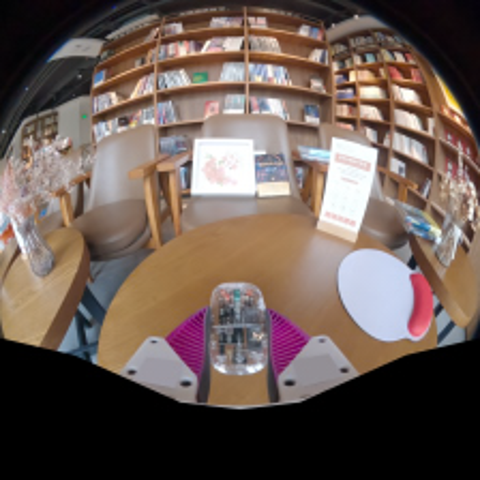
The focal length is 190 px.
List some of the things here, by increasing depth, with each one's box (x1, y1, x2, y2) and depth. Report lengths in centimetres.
white round mat: [339, 249, 429, 341], 26.0 cm
white sign stand: [317, 137, 377, 242], 32.5 cm
brown leather chair: [319, 122, 407, 249], 68.3 cm
brown leather chair: [62, 124, 167, 261], 72.1 cm
white framed picture: [191, 137, 255, 197], 84.6 cm
dark book: [255, 154, 289, 197], 84.7 cm
brown leather chair: [182, 114, 313, 231], 86.9 cm
dark book: [304, 105, 319, 124], 153.8 cm

